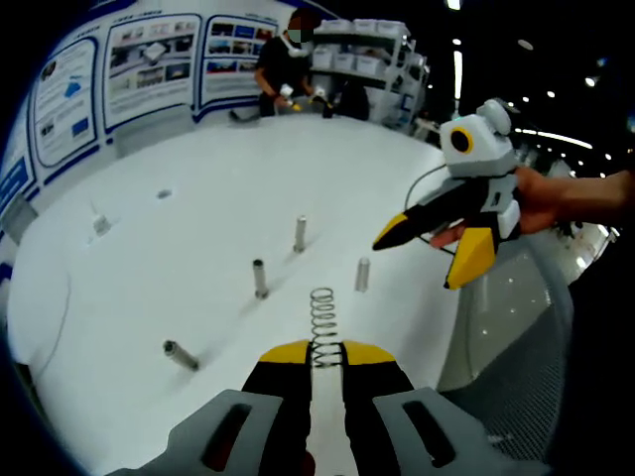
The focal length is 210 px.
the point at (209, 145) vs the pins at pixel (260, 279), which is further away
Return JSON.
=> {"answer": "point at (209, 145)"}
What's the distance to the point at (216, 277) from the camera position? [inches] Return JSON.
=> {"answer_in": 9.9}
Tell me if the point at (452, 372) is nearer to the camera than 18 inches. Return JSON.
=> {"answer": true}
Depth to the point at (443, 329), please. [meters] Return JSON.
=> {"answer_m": 0.236}
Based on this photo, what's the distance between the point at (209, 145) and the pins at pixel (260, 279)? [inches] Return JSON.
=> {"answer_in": 26.5}
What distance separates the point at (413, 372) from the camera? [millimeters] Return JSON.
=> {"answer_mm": 192}
